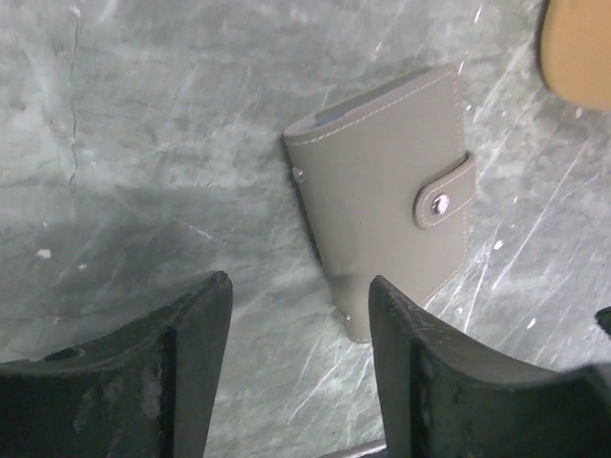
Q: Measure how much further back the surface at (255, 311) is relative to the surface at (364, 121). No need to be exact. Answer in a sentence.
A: My estimate is 3 centimetres.
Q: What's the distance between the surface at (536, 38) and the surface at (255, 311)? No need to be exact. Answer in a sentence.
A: I get 19 centimetres.
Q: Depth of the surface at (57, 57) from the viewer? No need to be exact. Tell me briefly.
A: About 11 centimetres from the camera.
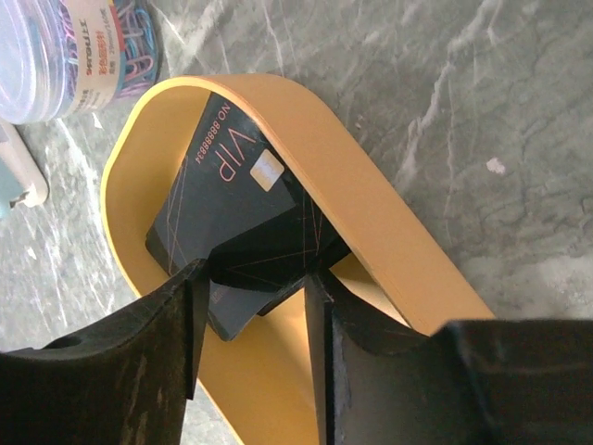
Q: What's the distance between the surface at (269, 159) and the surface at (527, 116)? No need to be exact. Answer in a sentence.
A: I get 7 centimetres.
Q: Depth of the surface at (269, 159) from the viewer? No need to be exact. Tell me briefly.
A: About 12 centimetres from the camera.
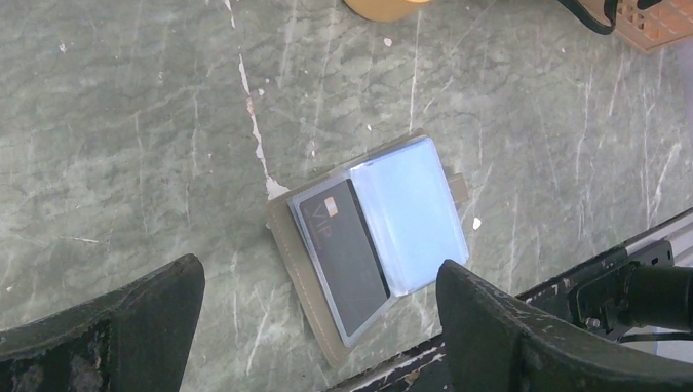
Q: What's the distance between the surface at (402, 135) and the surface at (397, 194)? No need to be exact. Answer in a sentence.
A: I get 5 centimetres.
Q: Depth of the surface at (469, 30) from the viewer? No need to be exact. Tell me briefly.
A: About 38 centimetres from the camera.
